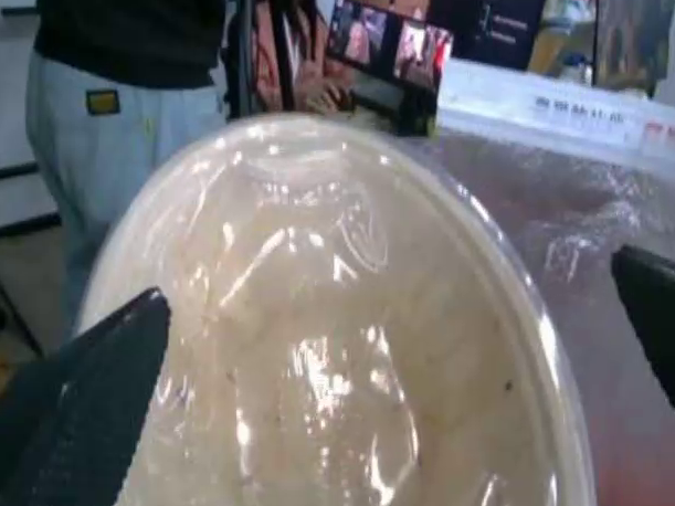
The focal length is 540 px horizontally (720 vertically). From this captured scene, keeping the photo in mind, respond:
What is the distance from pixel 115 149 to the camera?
854 millimetres

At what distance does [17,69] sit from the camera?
7.187 feet

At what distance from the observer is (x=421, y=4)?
129.6 centimetres

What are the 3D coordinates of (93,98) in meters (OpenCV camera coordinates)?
(-0.372, -0.176, 0.819)

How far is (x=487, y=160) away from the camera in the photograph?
32.5cm

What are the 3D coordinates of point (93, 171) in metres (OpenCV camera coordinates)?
(-0.391, -0.097, 0.864)

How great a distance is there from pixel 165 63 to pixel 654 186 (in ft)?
2.388

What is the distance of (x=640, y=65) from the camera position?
66.00 inches

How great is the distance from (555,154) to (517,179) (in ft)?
0.109

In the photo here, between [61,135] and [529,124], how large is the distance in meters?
0.761

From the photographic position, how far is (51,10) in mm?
798

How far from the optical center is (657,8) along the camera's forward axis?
1706 mm

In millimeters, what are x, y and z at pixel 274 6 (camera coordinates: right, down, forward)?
(-130, -384, 1114)

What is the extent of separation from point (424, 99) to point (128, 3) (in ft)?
2.411

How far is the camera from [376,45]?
1390 mm

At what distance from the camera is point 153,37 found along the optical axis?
2.679 ft
